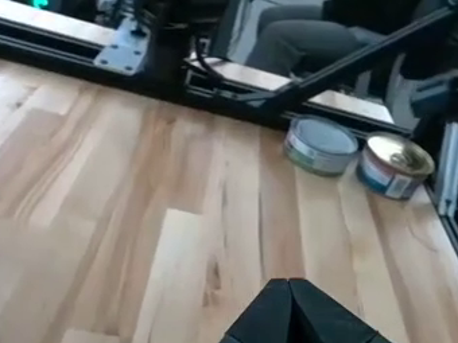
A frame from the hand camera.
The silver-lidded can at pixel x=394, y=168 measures eight centimetres across.
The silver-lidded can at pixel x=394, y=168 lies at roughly fifty centimetres from the camera.
